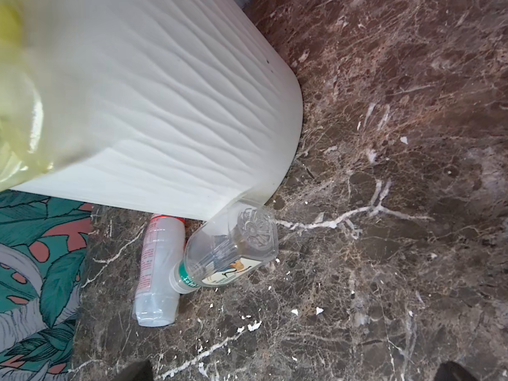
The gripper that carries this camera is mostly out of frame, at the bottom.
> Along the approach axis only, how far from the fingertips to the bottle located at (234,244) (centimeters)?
Looks like 16.9 centimeters.
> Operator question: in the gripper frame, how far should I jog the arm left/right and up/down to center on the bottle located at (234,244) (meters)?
Shift 0.056 meters to the left and 0.061 meters down.
